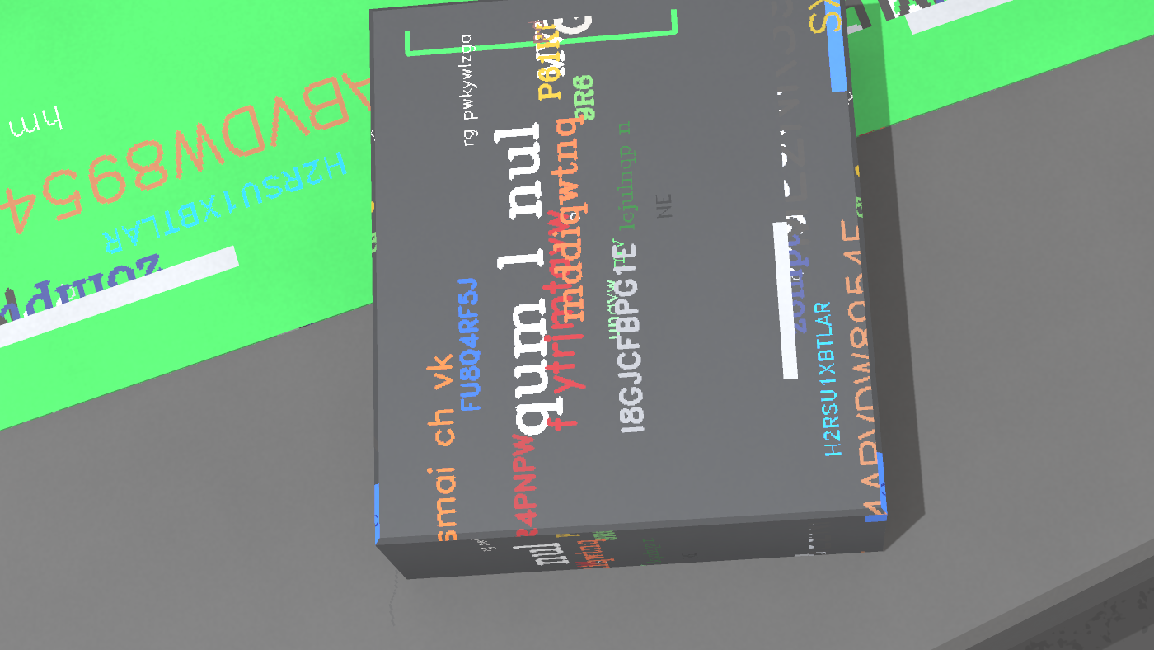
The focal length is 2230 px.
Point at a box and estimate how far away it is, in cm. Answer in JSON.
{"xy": [618, 286], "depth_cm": 32.0}
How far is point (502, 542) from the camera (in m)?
0.314
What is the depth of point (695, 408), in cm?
31.3
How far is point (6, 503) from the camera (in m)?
0.348
